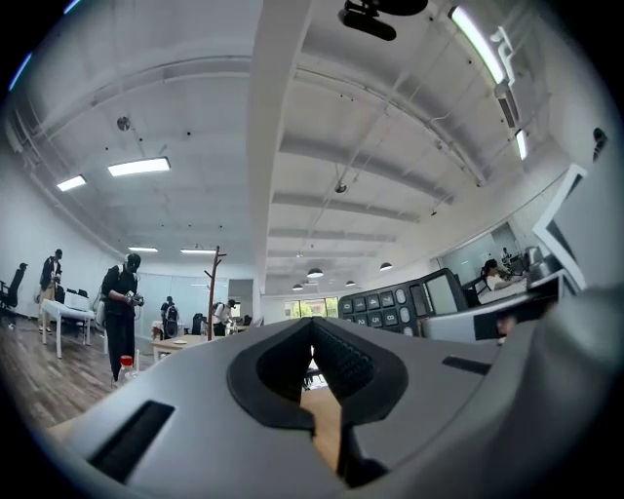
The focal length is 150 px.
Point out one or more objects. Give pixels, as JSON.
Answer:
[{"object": "calculator", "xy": [395, 304]}]

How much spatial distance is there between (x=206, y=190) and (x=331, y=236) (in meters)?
4.312

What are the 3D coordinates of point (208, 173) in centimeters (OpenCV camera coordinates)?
(-220.8, -158.4, 256.1)

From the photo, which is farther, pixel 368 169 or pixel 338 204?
pixel 338 204

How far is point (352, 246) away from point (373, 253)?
1553mm

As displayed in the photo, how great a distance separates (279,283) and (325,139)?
6734 mm

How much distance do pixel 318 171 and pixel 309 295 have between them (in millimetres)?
6284

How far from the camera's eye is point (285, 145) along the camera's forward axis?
2.255m

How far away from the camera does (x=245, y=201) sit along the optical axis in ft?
11.582

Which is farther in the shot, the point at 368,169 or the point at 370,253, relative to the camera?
the point at 370,253

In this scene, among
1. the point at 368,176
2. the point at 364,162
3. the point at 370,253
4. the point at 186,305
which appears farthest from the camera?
the point at 370,253

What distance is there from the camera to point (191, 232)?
424.7 cm

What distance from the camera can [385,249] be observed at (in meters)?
6.807

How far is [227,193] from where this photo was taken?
10.429 ft

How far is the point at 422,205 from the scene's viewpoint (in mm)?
4399

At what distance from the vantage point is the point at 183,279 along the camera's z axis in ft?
13.724

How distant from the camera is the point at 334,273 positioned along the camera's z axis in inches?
321.84

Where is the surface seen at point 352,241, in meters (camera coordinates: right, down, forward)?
(1.704, -0.284, 6.014)
